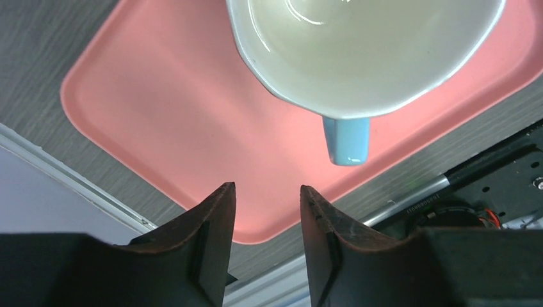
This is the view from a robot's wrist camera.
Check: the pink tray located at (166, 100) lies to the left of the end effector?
Yes.
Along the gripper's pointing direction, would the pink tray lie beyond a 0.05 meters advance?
Yes.
